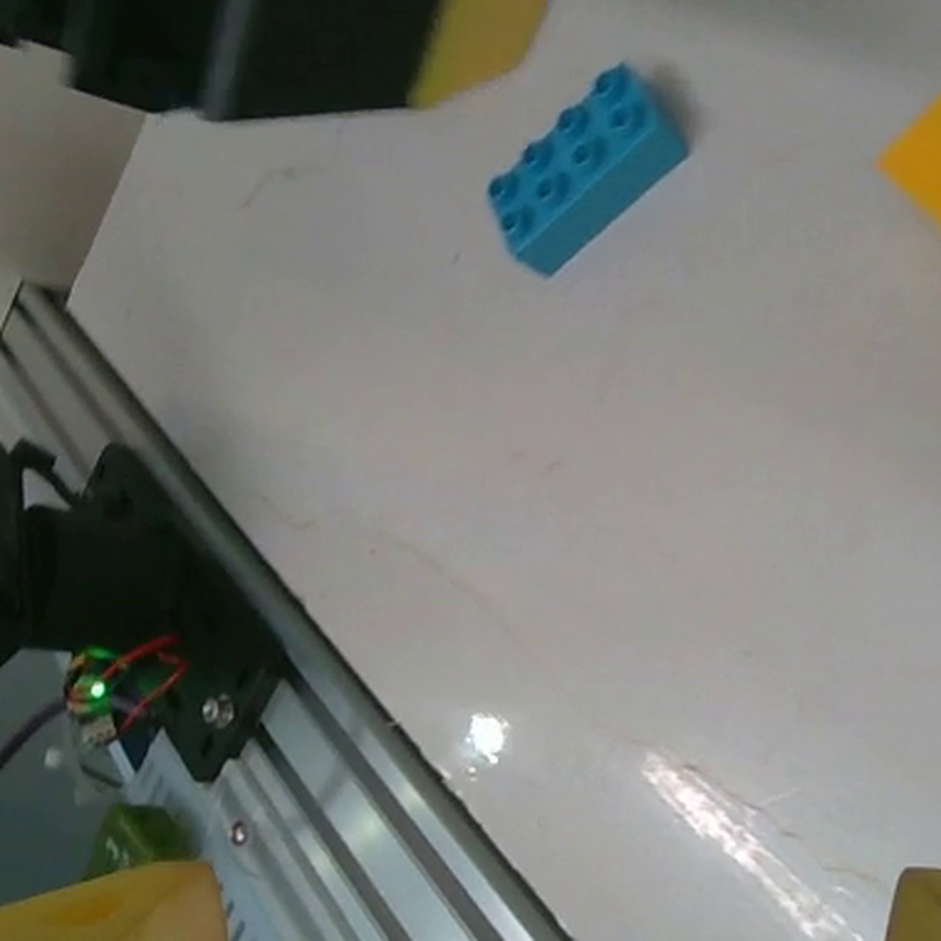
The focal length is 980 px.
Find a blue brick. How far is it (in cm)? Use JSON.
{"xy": [590, 169], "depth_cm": 30.4}
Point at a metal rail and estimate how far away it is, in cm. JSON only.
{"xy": [399, 813], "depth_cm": 34.3}
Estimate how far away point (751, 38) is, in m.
0.298
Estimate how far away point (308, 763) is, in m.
0.380
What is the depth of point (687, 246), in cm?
30.1
